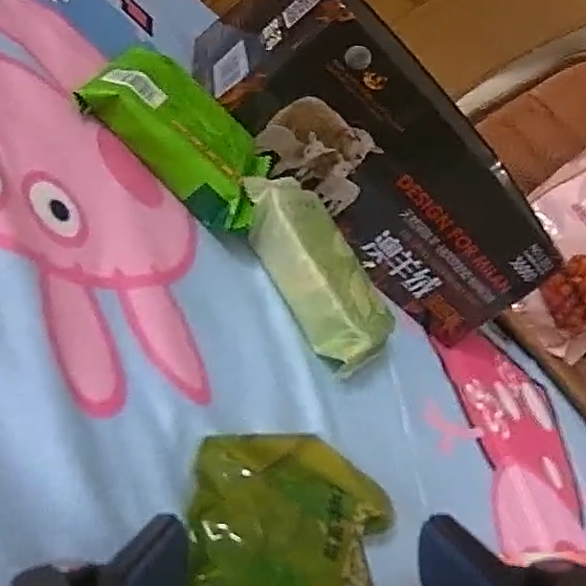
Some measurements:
### If the photo were a map with north at the top, would the pale green packet located at (318,275) be south of the bright green packet located at (174,131)?
Yes

### Would the bright green packet located at (174,131) sit on the right once the photo is rotated through 180 degrees?
Yes

### If I put my fingers on the right side of the pale green packet located at (318,275), from the camera's view, are they between the pale green packet located at (318,275) and the bright green packet located at (174,131)?
No

